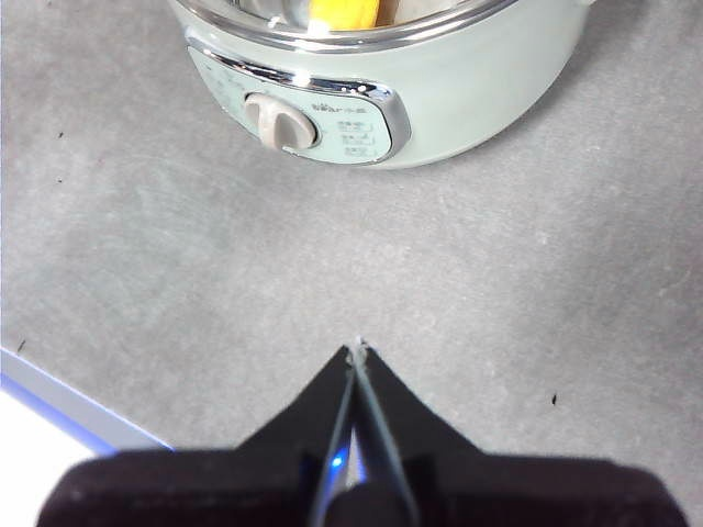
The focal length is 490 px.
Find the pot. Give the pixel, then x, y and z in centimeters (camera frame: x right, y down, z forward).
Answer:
[483, 77], at (5.9, -8.8, 23.7)

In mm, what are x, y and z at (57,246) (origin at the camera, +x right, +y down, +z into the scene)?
(-218, -11, 359)

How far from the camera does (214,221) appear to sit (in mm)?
346

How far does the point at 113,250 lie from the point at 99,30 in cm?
19.0

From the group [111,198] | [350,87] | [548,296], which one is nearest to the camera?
[350,87]

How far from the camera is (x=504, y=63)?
23.5 cm

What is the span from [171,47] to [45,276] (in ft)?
0.641

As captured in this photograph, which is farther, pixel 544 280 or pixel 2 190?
pixel 2 190

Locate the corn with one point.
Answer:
(346, 12)

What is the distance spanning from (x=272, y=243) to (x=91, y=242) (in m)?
0.134

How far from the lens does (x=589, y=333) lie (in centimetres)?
29.1

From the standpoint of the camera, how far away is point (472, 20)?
0.199 meters

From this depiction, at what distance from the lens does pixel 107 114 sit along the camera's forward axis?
38.0cm

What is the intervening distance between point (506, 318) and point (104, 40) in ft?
1.229

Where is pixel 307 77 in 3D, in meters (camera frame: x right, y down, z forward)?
(-0.024, -0.082, 0.220)

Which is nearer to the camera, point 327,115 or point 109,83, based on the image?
point 327,115

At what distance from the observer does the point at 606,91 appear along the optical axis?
1.061 ft

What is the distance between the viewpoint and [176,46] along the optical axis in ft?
1.264

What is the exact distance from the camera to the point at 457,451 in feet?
0.262
